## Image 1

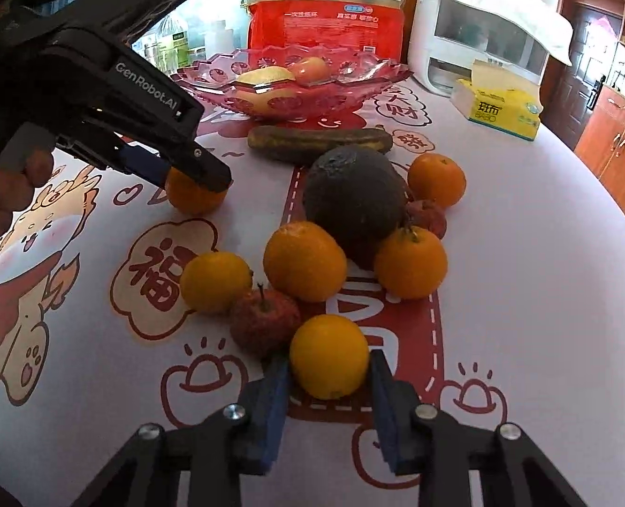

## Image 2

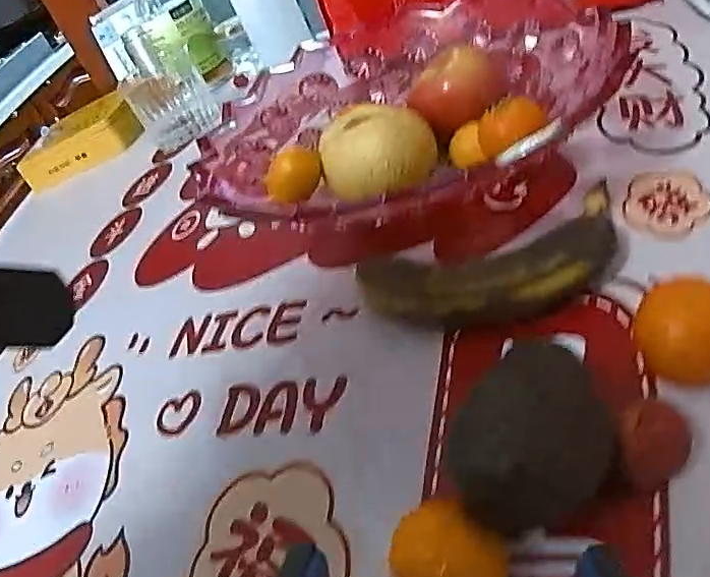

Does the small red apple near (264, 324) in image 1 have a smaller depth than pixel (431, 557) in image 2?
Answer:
Yes.
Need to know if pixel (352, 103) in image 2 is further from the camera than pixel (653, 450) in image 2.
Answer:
Yes.
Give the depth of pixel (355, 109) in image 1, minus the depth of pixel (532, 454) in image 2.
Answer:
15.2 cm.
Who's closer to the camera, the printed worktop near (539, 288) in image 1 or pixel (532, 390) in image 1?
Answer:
Pixel (532, 390) in image 1.
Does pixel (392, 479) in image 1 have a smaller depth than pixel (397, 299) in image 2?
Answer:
Yes.
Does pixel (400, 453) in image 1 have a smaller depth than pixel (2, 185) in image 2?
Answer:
Yes.
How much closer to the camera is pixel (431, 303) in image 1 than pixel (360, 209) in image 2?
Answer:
12.6 cm.
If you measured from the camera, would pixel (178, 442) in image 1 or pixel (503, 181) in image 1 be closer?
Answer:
Pixel (178, 442) in image 1.
